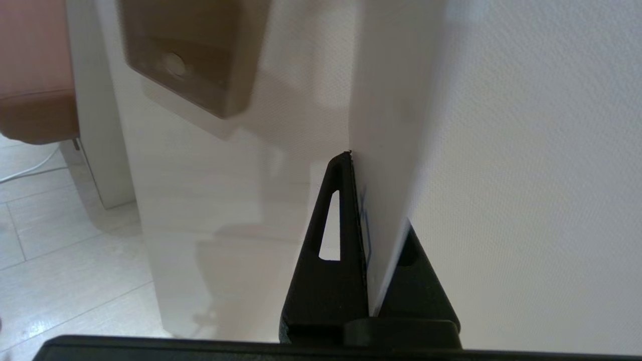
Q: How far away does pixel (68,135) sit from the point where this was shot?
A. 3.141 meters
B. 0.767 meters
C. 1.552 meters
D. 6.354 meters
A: B. 0.767 meters
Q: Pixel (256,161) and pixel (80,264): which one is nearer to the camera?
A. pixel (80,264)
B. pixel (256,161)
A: B. pixel (256,161)
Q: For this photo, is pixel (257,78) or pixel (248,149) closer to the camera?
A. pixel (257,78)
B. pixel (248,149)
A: A. pixel (257,78)
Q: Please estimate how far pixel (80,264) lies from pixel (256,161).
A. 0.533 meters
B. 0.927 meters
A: B. 0.927 meters
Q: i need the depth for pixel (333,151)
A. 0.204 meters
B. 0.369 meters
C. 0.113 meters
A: A. 0.204 meters
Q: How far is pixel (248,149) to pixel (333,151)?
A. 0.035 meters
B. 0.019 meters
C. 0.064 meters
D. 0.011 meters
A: C. 0.064 meters
